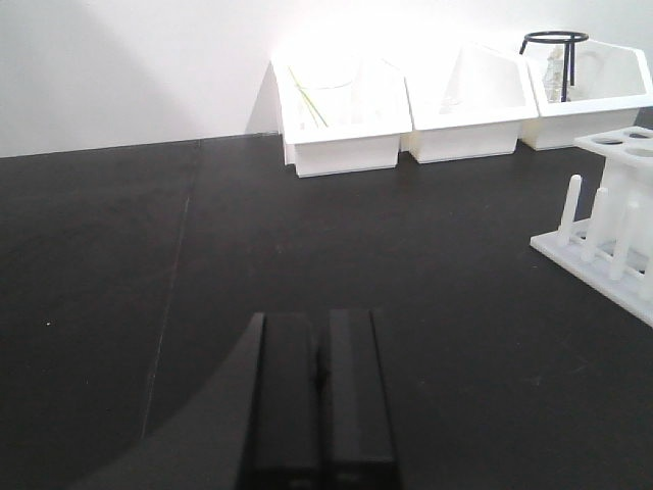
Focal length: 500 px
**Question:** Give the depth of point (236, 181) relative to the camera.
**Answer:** 64.8 cm

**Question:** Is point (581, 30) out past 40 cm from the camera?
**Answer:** Yep

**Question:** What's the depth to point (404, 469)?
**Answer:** 7.1 cm

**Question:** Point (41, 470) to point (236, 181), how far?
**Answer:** 41.5 cm

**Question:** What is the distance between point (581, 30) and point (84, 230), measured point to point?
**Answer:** 80.4 cm

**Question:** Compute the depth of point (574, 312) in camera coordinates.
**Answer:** 37.7 cm

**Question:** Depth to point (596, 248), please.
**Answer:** 42.1 cm

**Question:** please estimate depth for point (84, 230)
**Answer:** 55.1 cm

